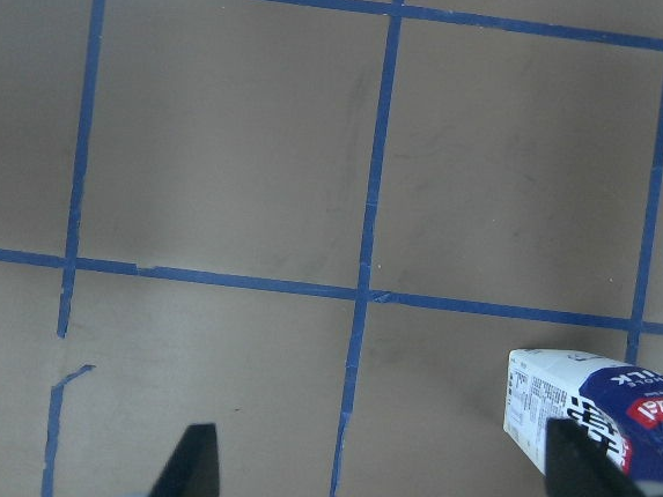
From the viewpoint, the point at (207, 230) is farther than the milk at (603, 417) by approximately 12.6 centimetres.
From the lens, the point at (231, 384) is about 45.8 centimetres away.
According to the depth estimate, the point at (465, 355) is 45.8 centimetres from the camera.
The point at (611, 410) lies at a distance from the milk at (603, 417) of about 0.9 centimetres.
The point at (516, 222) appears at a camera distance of 45.1 centimetres.
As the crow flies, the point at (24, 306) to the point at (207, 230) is 16.6 centimetres.
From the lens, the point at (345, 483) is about 46.5 centimetres away.
